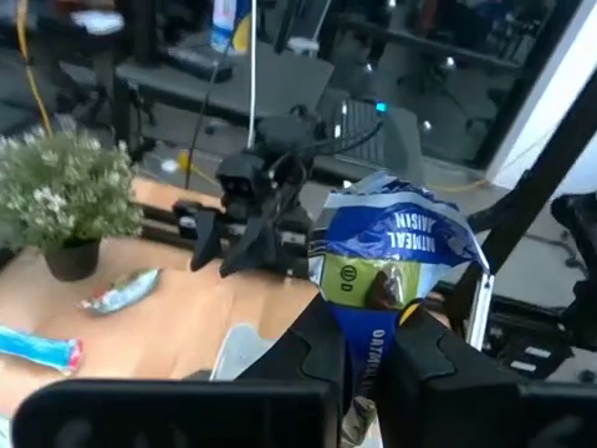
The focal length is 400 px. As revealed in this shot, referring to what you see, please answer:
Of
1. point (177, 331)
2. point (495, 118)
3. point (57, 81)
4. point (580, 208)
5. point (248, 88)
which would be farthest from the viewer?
point (495, 118)

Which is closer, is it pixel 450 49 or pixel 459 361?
pixel 459 361

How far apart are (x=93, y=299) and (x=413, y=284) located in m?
0.59

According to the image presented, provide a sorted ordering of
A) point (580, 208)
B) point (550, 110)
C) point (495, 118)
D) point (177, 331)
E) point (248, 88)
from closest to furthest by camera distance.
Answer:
point (177, 331) < point (580, 208) < point (248, 88) < point (550, 110) < point (495, 118)

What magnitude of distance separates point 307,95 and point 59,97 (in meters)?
2.45

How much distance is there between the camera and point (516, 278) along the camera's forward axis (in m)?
2.50

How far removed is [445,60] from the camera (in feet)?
11.07

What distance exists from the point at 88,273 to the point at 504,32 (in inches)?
141.88

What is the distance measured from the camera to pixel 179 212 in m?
0.53

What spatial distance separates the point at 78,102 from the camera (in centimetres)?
282.2

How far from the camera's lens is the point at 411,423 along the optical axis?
59 mm

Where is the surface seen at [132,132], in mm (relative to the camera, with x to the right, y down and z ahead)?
(-1030, -566, 2498)

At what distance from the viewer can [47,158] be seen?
0.49m

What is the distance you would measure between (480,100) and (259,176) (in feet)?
11.72

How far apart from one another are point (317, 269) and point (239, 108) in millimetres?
923

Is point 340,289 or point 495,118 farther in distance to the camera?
point 495,118

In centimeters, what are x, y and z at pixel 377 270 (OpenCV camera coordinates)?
(1.4, 0.8, 7.3)

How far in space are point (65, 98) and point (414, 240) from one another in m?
3.34

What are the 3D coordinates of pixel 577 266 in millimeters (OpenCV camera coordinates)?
(1942, 299, 2761)

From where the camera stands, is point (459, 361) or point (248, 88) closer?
point (459, 361)

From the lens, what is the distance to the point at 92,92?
9.443ft

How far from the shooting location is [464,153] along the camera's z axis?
12.267 ft

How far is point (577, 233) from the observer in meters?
0.82
